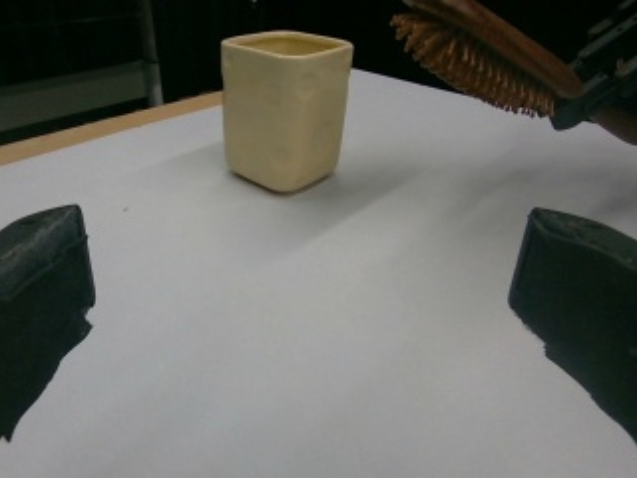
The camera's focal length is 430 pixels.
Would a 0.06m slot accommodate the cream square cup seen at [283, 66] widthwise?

No

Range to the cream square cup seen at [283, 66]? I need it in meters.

Approximately 0.292m

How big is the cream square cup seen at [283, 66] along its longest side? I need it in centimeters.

Approximately 13.9cm

